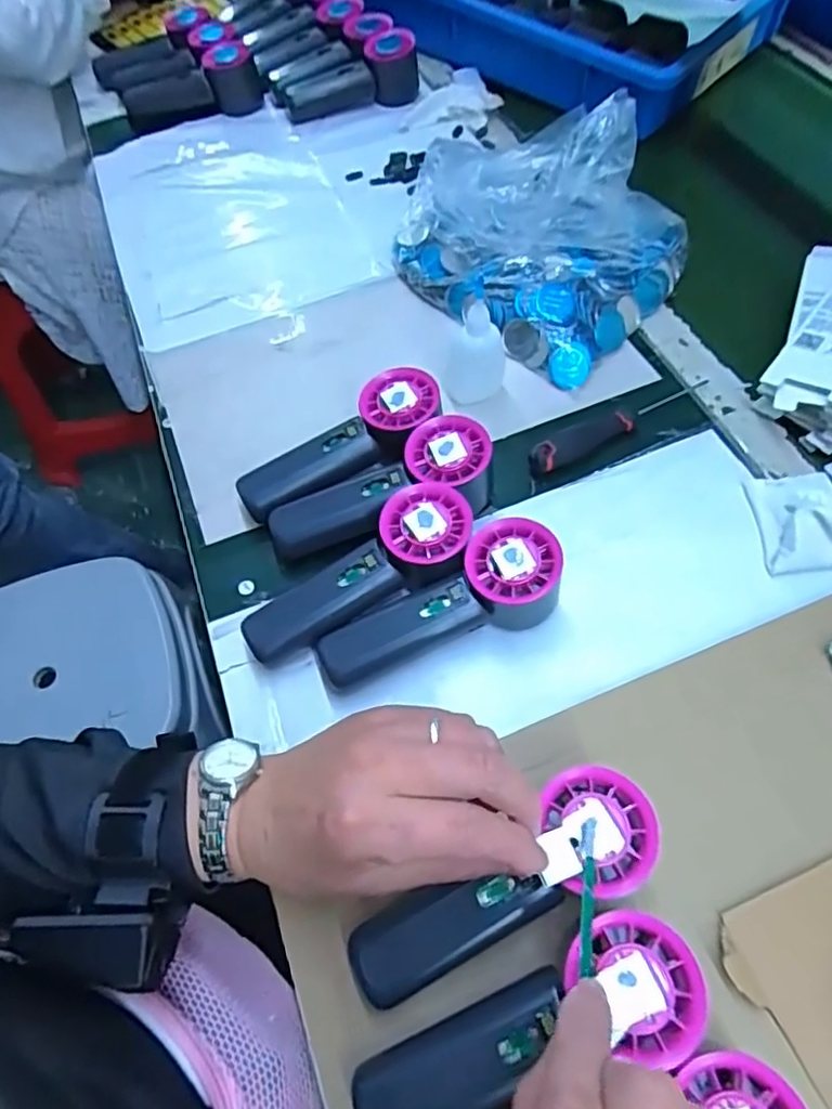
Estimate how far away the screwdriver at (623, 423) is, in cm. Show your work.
Edges: (529, 465), (703, 383)
True size across the view ≈ 14.5 cm
Apparent size = √((703 - 529)² + (465 - 383)²) = 192 px
Focal length ≈ 650 px
Distance = focal length · true size / apparent size = 650 · 14.5 / 192 = 49.1 cm
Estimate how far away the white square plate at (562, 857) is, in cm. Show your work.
Edges: (560, 828), (560, 884)
True size across the view ≈ 2.6 cm
Apparent size = 884 - 828 = 56 px
Distance = focal length · true size / apparent size = 650 · 2.6 / 56 = 30.2 cm
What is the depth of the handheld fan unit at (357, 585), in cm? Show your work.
Edges: (241, 626), (470, 510)
True size across the view ≈ 16.3 cm
Apparent size = √((470 - 241)² + (626 - 510)²) = 257 px
Distance = focal length · true size / apparent size = 650 · 16.3 / 257 = 41.2 cm
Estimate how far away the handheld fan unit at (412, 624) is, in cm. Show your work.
Edges: (315, 647), (564, 565)
True size across the view ≈ 16.1 cm
Apparent size = √((564 - 315)² + (647 - 565)²) = 262 px
Distance = focal length · true size / apparent size = 650 · 16.1 / 262 = 39.9 cm
